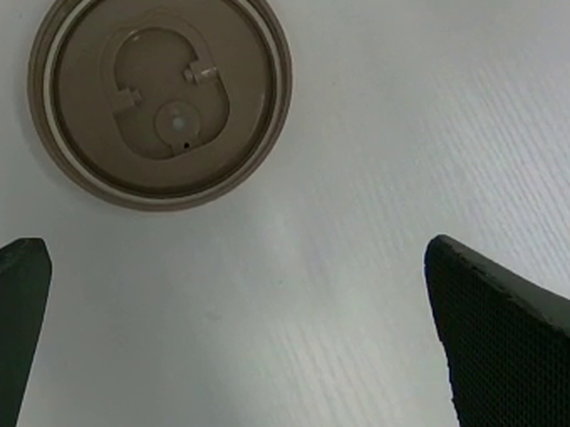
farther from camera: pixel (564, 342) or pixel (181, 66)? Pixel (181, 66).
What depth would a depth sensor at the camera report for pixel (47, 404) (cm)? 28.7 centimeters.
Which is closer to where the photo was taken from, pixel (507, 273) or pixel (322, 0)? Pixel (507, 273).
What's the z-distance of pixel (393, 255) from the camera (cm)? 30.1 centimeters.
What's the distance to pixel (252, 171) from the camera position (cm)? 28.1 centimeters.
